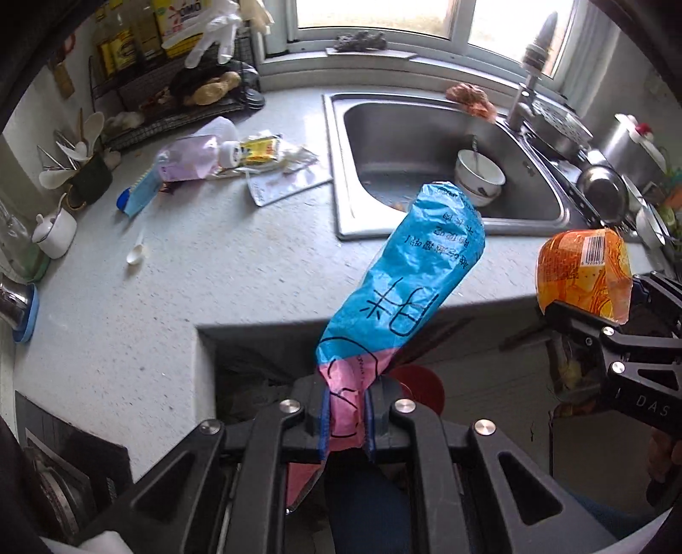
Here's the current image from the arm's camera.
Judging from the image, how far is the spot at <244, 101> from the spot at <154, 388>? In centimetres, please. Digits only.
47.1
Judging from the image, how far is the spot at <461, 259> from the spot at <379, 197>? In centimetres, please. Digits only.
46.8
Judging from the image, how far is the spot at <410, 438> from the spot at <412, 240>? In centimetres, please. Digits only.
8.5
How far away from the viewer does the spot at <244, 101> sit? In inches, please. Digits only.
14.3
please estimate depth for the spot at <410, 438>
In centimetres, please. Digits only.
6.5
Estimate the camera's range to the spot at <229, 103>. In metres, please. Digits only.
0.361
